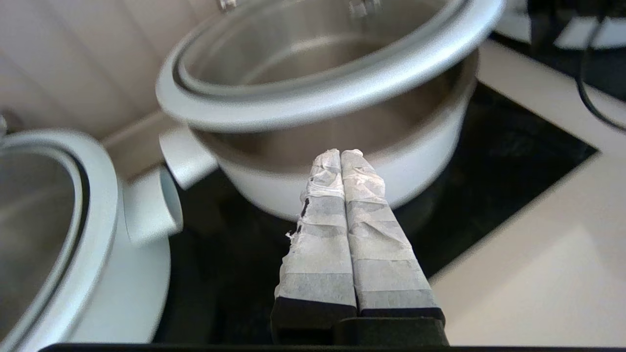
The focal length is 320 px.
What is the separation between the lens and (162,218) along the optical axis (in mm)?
296

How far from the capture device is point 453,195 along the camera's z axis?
35.5 cm

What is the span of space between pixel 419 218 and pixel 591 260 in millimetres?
156

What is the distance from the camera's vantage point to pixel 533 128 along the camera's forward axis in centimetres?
38.8

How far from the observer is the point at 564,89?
411 millimetres

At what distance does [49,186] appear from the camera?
365mm

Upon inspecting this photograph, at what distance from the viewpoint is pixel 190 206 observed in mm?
396

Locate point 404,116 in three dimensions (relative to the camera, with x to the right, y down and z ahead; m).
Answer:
(0.118, -0.085, 0.415)

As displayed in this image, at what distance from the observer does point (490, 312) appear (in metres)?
0.28

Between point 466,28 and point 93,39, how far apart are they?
44.6 centimetres

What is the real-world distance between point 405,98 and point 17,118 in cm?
49.7

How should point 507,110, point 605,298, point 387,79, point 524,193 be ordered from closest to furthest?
point 387,79, point 605,298, point 524,193, point 507,110

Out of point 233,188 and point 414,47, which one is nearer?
point 414,47

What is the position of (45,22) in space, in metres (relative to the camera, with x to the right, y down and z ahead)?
(-0.318, -0.189, 0.374)

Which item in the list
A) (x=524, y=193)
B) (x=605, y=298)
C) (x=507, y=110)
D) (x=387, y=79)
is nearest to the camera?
(x=387, y=79)

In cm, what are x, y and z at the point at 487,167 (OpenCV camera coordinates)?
(20.3, -1.6, 36.9)

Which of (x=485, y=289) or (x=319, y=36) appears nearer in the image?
(x=485, y=289)

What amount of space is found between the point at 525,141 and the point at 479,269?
0.597 ft

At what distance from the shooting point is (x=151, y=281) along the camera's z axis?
310 mm

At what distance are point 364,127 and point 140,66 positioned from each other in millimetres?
338

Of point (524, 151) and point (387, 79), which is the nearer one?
point (387, 79)

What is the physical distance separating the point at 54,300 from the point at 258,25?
38.6cm

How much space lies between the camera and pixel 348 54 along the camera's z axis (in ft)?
1.55
